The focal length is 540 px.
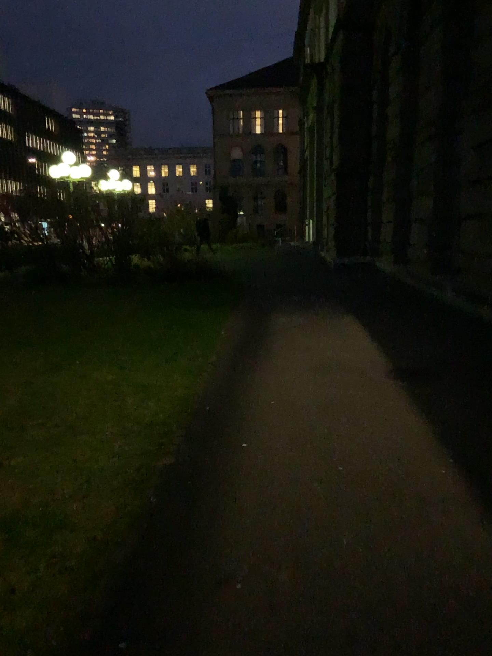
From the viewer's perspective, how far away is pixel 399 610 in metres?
2.06

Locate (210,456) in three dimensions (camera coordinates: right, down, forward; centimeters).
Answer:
(-22, 85, 341)

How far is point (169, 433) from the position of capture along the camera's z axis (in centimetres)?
377

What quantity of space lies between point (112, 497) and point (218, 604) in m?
1.02

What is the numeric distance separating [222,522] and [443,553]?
102 centimetres

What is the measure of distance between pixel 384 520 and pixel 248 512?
0.67 m

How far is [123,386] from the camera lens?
4652mm

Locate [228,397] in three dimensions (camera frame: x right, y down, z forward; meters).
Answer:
(-0.14, 0.62, 4.44)

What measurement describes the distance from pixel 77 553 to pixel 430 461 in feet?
6.62

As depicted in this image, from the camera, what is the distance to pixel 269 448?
11.5ft

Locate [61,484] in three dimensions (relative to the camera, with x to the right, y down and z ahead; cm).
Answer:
(-103, 92, 304)

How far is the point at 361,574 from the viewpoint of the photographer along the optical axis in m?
2.27

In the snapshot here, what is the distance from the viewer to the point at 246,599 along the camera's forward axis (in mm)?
2143

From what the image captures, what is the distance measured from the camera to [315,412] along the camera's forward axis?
4.06 metres

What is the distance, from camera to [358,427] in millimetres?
3754

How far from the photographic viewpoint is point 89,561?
94.1 inches
